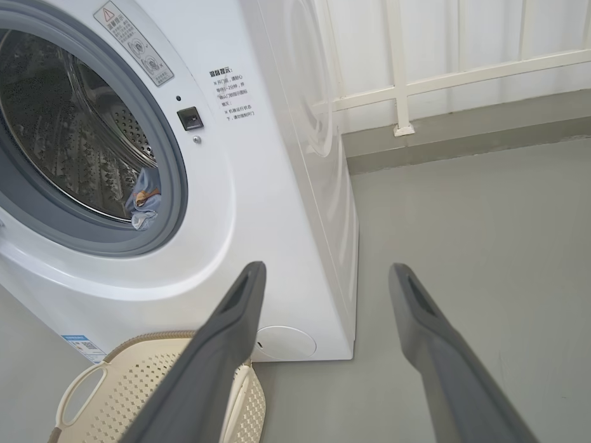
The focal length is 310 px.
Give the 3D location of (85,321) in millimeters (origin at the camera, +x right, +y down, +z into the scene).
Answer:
(-370, 176, 561)

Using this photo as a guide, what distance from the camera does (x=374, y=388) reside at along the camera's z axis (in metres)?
0.46

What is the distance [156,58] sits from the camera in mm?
291

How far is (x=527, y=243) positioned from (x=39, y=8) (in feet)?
2.64

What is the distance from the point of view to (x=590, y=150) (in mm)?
770

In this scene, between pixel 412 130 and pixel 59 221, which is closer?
pixel 59 221

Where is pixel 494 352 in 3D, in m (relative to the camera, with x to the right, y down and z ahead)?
(0.301, 0.199, 0.442)

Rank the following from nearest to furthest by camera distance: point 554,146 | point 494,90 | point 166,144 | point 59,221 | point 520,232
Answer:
point 166,144 → point 59,221 → point 520,232 → point 554,146 → point 494,90

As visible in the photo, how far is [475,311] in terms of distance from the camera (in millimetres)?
506

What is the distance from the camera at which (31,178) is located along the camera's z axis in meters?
0.48

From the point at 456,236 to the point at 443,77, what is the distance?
552mm

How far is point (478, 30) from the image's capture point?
0.86 metres

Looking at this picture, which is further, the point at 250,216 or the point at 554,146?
the point at 554,146

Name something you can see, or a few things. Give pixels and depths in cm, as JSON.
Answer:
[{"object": "white railing", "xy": [496, 72], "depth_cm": 89.5}]

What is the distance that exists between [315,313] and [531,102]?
105.7cm

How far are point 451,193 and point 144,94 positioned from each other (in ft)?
2.46

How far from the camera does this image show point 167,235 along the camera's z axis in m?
0.42

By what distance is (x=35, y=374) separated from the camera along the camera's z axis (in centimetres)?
71.8
